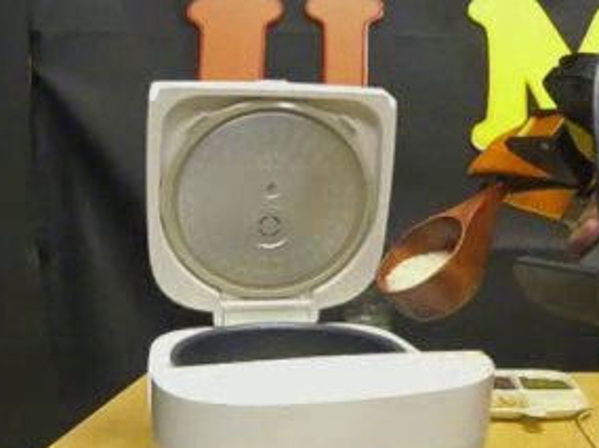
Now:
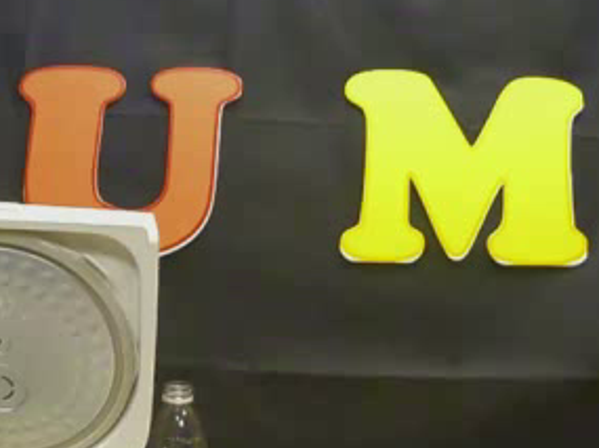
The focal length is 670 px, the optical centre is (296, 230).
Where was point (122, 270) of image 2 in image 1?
[370, 130]
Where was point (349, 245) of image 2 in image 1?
[479, 137]
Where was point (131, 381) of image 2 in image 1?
[368, 222]
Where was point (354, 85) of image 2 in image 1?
[475, 7]
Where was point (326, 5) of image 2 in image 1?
out of view
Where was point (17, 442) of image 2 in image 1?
[278, 274]
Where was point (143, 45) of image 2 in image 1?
out of view
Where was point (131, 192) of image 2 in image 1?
hidden
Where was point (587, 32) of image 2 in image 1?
out of view
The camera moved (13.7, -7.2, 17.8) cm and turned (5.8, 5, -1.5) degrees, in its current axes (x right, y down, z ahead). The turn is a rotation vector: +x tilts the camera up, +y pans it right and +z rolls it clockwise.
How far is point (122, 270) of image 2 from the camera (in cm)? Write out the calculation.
In image 1: (370, 130)
Lens distortion: too large to triangulate
Estimated depth ~ 42.4 cm
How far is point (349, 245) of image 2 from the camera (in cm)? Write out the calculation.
In image 1: (479, 137)
Lens distortion: too large to triangulate
Estimated depth ~ 87.9 cm
